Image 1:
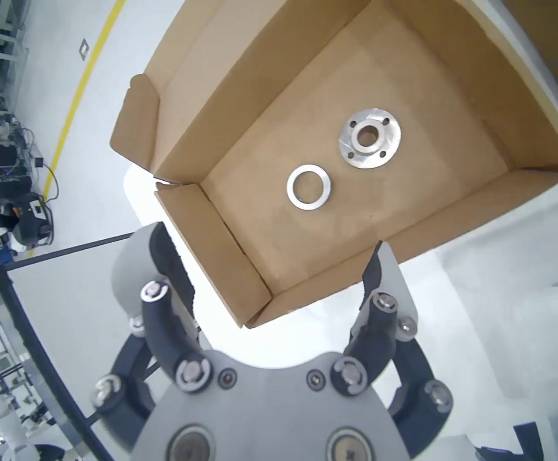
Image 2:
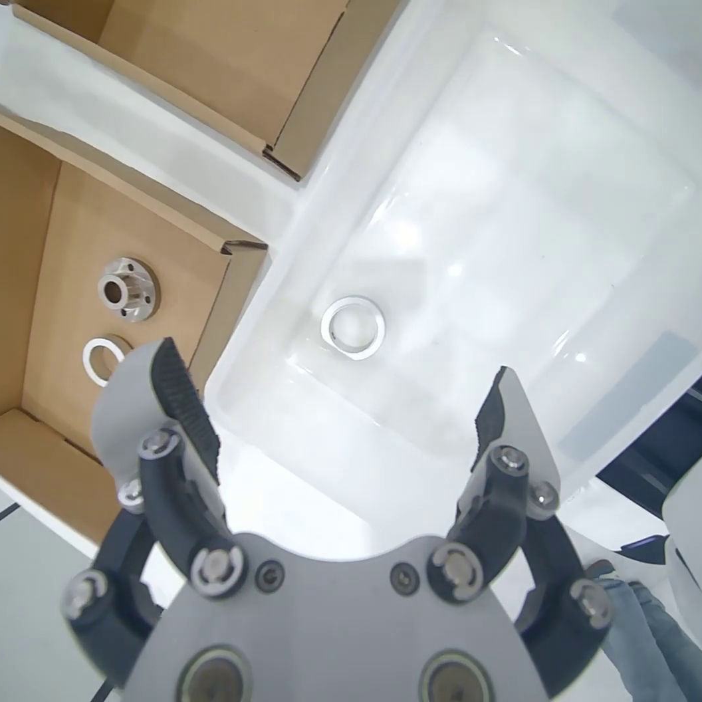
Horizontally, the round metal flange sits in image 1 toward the right.
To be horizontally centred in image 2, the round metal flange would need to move right.
